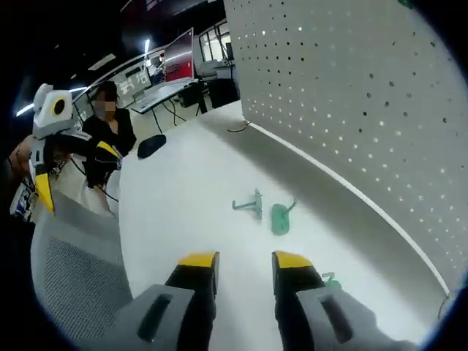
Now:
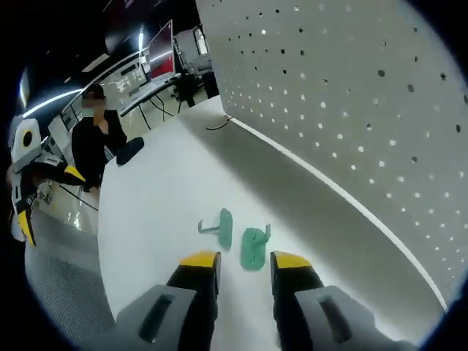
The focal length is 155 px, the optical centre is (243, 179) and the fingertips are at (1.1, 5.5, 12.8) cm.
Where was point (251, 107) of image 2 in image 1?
[271, 115]
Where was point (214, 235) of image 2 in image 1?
[248, 211]
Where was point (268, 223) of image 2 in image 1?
[294, 202]
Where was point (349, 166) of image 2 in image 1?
[360, 168]
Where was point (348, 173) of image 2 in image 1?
[359, 174]
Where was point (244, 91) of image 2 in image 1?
[266, 101]
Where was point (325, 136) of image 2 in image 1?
[332, 139]
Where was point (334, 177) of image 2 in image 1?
[347, 177]
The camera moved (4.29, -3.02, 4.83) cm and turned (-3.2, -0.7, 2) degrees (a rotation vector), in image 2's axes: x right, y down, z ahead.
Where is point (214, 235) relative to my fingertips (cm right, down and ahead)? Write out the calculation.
In image 1: (248, 211)
Lens distortion: small
Corrected for the turn = (248, 211) rotated by (3.2, 0.7, -2) degrees = (251, 202)
Parallax in x = 251 - 214 = 37 px
Pixels from centre = 251 - 243 = 8 px
Depth = (focal length * move right - pixels from centre * move ahead) / parallax = (155 * 4.29 - 8 * 4.83) / 37 = (664.95 - 38.64) / 37 = 626.31 / 37 = 16.9 cm
Right of the camera: about -3.3 cm
Down from the camera: about 6.5 cm
Offset = (right, down, depth) - fingertips = (-3.3, 6.5, 16.9) - (1.1, 5.5, 12.8) = (-4.4, 1.0, 4.1) cm
Between the fingers? no
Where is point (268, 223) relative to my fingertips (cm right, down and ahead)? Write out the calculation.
In image 1: (294, 202)
Lens distortion: small
Corrected for the turn = (294, 202) rotated by (3.2, 0.7, -2) degrees = (296, 191)
Parallax in y = 191 - 223 = -32 px
Pixels from centre = 191 - 179 = 12 px
Depth = (focal length * move down - pixels from centre * move ahead) / parallax = (155 * (-3.02) - 12 * 4.83) / (-32) = (-468.1 - 57.96) / (-32) = -526.06 / (-32) = 16.4 cm
Right of the camera: about 2.8 cm
Down from the camera: about 4.9 cm
Offset = (right, down, depth) - fingertips = (2.8, 4.9, 16.4) - (1.1, 5.5, 12.8) = (1.7, -0.6, 3.6) cm
Between the fingers? no
